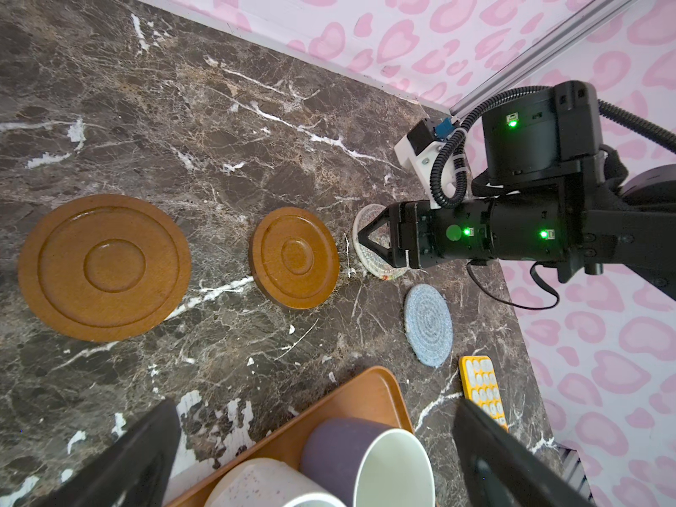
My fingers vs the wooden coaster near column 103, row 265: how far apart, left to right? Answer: 0.160 m left
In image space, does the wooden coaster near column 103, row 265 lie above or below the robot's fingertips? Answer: above
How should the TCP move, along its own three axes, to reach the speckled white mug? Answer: 0.034 m left, 0.126 m down, 0.044 m forward
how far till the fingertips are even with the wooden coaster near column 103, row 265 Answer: 0.133 m
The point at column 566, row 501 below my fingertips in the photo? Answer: yes
